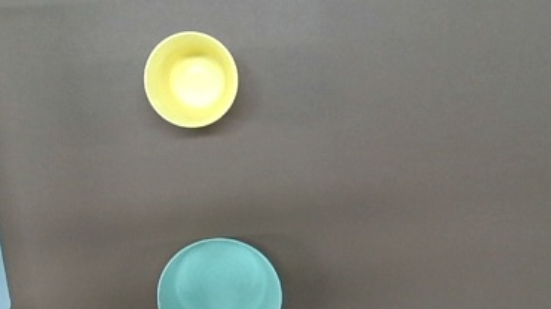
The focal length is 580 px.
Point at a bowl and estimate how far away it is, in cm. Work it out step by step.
Pixel: (219, 287)
Opposite edges: (158, 297), (281, 297)
Size in the image = 281 - 158 = 123 px
Physical size ≈ 12.4 cm
Depth = focal length × physical size / size in the image = 580 × 12.4 / 123 = 58.5 cm
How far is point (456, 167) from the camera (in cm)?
56.9
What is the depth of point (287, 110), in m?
0.56
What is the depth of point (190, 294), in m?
0.60
